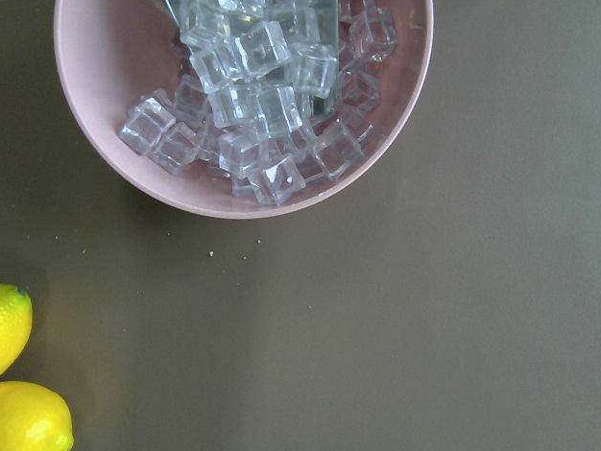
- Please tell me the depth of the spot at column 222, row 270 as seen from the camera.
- I'd estimate 34 cm.
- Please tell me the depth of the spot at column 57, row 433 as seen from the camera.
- I'd estimate 30 cm.
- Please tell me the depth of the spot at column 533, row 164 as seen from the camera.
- I'd estimate 32 cm.
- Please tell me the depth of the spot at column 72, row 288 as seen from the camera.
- I'd estimate 34 cm.
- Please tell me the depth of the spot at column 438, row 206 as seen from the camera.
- I'd estimate 33 cm.
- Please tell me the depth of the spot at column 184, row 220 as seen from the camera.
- I'd estimate 34 cm.
